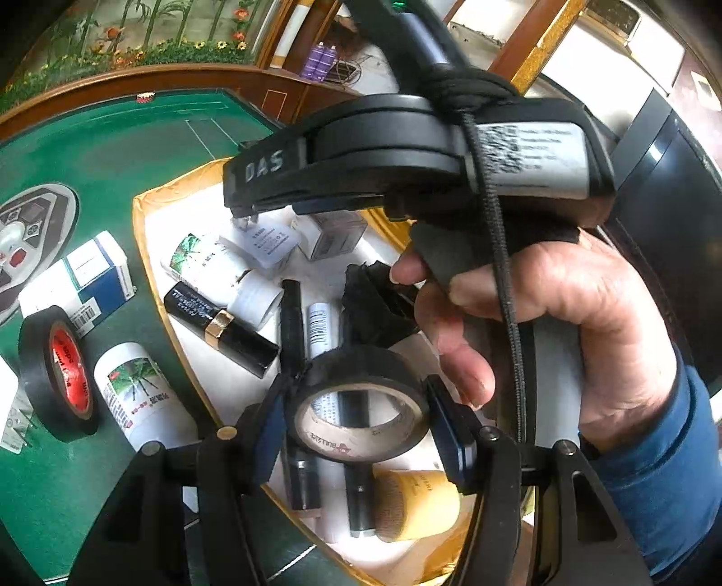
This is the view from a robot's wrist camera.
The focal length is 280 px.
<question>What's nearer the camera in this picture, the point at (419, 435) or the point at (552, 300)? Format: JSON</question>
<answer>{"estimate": "point at (552, 300)"}</answer>
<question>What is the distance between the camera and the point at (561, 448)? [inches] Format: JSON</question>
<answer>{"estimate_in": 2.3}</answer>
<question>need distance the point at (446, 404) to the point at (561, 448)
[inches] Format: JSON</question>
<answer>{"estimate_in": 1.7}</answer>
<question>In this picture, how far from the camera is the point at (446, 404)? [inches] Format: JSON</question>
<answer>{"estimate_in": 3.6}</answer>
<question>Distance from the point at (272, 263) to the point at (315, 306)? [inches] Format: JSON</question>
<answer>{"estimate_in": 1.5}</answer>
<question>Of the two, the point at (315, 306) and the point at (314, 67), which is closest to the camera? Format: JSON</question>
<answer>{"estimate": "point at (315, 306)"}</answer>
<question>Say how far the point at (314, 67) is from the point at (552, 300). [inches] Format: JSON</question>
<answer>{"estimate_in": 58.9}</answer>
